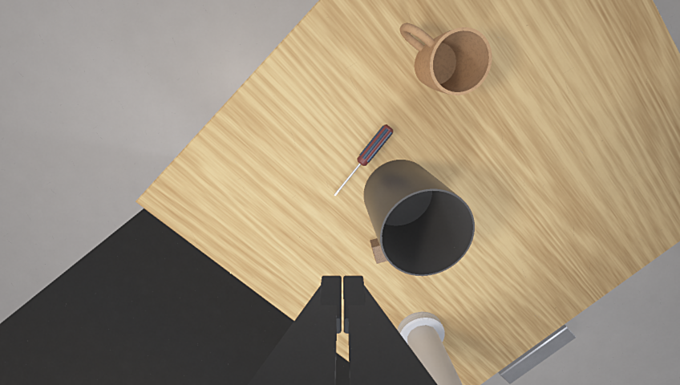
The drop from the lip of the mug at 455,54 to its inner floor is 8.5 centimetres.
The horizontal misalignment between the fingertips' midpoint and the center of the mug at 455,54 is 20.2 centimetres.
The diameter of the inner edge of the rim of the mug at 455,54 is 7.1 centimetres.
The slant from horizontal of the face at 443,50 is 0°.
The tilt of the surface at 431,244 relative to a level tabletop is 89°.
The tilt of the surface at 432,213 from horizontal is 89°.
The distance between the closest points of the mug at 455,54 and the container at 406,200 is 10.9 centimetres.
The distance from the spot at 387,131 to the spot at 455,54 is 14.7 centimetres.
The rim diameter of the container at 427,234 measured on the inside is 11.6 centimetres.
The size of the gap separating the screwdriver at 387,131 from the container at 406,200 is 1.9 centimetres.
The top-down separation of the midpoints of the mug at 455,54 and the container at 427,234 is 20.8 centimetres.
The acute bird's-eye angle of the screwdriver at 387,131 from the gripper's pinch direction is 52°.
